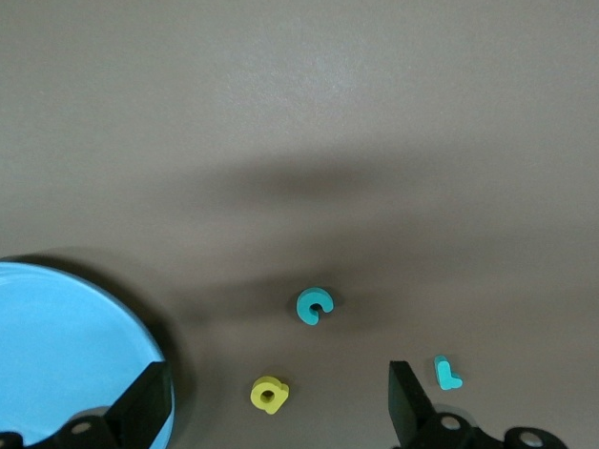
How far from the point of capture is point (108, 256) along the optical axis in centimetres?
25.5

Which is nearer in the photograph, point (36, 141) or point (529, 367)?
point (36, 141)

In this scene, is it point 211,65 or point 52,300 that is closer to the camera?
point 211,65

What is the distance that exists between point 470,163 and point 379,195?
62 mm

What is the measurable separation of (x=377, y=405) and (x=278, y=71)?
0.25m

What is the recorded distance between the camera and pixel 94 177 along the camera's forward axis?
0.24 meters

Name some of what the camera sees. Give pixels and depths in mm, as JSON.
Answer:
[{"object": "blue plate", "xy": [53, 350], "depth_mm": 266}]

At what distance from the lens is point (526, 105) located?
229 mm

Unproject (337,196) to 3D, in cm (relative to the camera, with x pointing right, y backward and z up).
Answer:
(2.5, -24.4, 1.8)

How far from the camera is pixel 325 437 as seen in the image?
29.0 cm

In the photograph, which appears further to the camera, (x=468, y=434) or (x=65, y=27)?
(x=65, y=27)

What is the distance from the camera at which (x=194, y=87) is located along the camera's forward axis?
0.23 m

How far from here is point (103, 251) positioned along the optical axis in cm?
25.4

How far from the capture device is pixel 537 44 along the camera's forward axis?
22.0 centimetres

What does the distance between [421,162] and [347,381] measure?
17.0cm

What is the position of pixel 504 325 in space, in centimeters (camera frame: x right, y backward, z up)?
(15.0, -26.5, -7.4)

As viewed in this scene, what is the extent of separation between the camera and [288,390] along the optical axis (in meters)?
0.28

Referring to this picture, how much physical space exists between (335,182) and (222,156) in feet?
0.24
